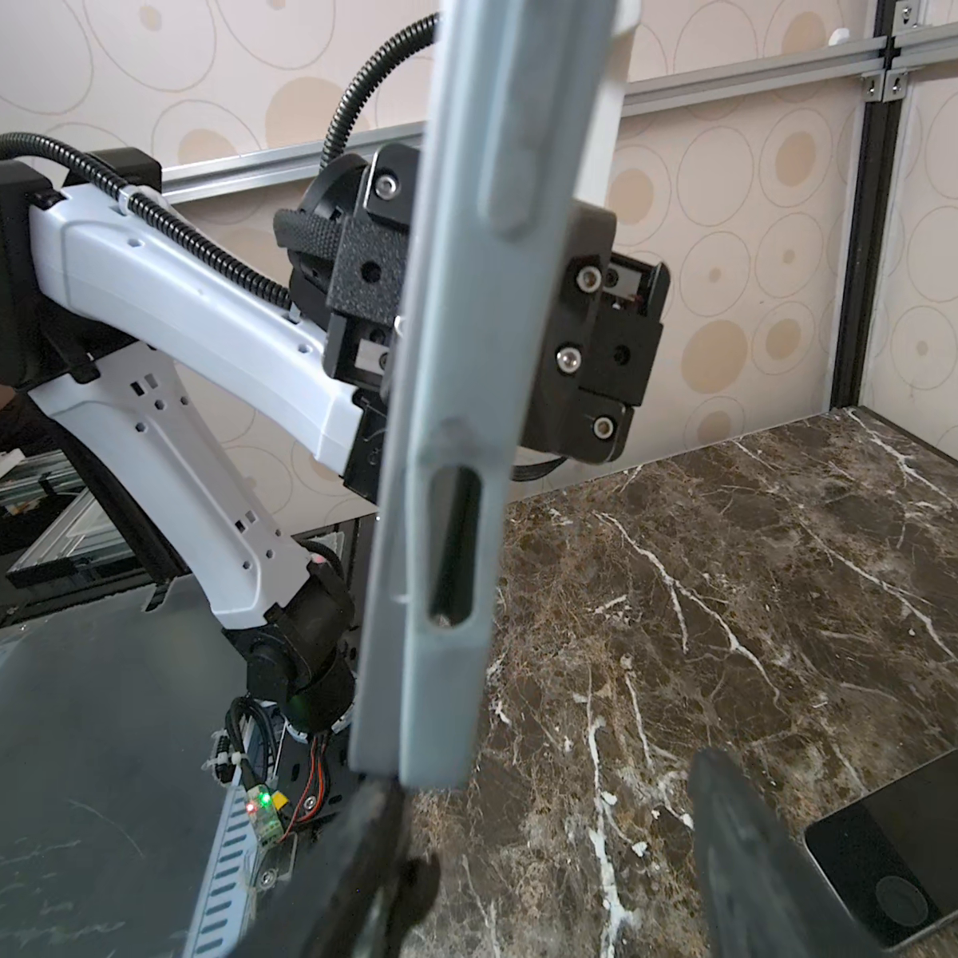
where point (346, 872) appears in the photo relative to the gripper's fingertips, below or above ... below
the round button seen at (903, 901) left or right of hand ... right
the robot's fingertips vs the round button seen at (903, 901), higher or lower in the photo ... higher
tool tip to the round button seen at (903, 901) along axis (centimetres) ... 11.7
